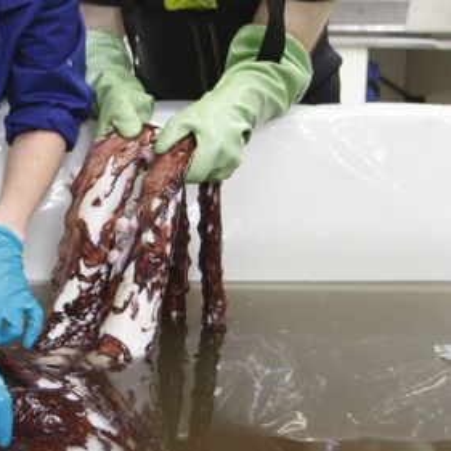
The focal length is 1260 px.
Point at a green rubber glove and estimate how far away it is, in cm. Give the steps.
Position in the image: (238, 105)
Opposite edges: (186, 180), (296, 40)
Size in pixels = √((296 - 186)² + (180 - 40)²) = 178 px
True size ≈ 23.3 cm
Distance from the camera = focal length × true size / size in pixels = 1260 × 23.3 / 178 = 164.9 cm
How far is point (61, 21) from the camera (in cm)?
167.1
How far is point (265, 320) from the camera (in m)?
1.720
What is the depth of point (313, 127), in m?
1.822
